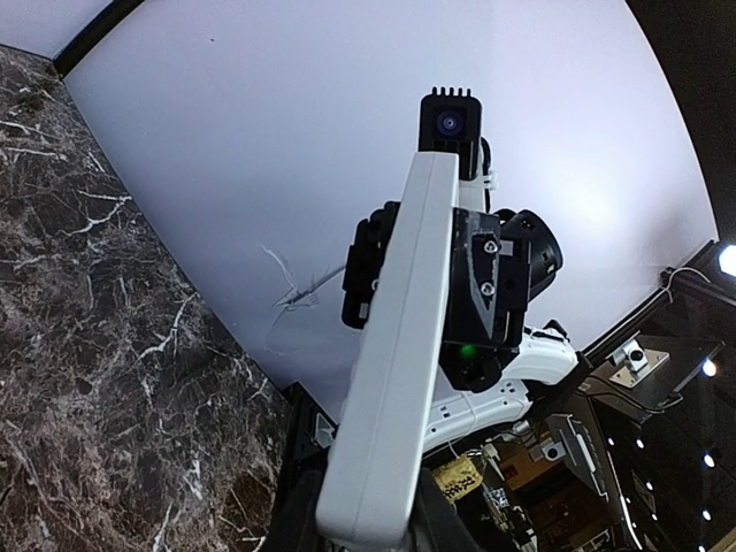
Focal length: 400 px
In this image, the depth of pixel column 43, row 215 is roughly 314 mm.
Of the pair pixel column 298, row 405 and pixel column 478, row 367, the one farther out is pixel column 298, row 405.
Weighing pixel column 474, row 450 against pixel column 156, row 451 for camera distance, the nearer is pixel column 156, row 451.
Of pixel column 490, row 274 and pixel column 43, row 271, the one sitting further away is pixel column 43, row 271.
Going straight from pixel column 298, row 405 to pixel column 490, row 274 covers 532 mm.
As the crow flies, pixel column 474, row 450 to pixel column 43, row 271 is 769 mm.
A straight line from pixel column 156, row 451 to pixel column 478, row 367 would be 292 mm long.
